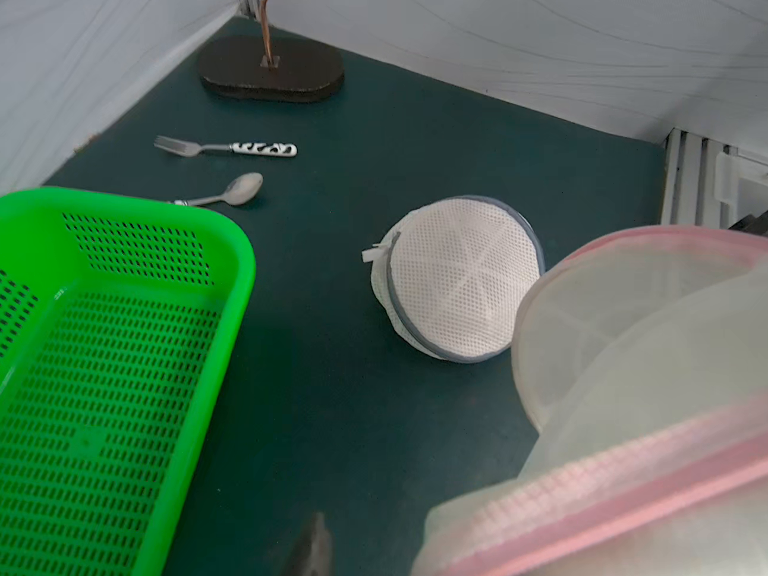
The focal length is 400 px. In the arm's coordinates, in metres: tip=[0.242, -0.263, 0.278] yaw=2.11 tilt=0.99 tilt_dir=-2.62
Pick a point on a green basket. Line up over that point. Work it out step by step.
Green basket: at (16, 404)
Going straight down, the gripper lands at: (372, 550)
Error right in the image ≈ -0.323 m
Error up in the image ≈ 0.107 m
Image right, in the arm's axes = (cos(yaw), sin(yaw)) = (cos(2.11), sin(2.11)) = (-0.513, 0.858)
Image up, in the arm's axes = (-sin(yaw), cos(yaw)) = (-0.858, -0.513)
Move = error right · image right + error up · image up = -0.323 · (-0.513, 0.858) + 0.107 · (-0.858, -0.513) = (0.074, -0.332) m
New position = tip + move = (0.242, -0.263) + (0.074, -0.332) = (0.316, -0.595) m
Length of the move = √(0.074² + (-0.332)²) = 0.340 m
Lined up to begin with (within 0.02 m)? 0.340 ≥ 0.02, so no
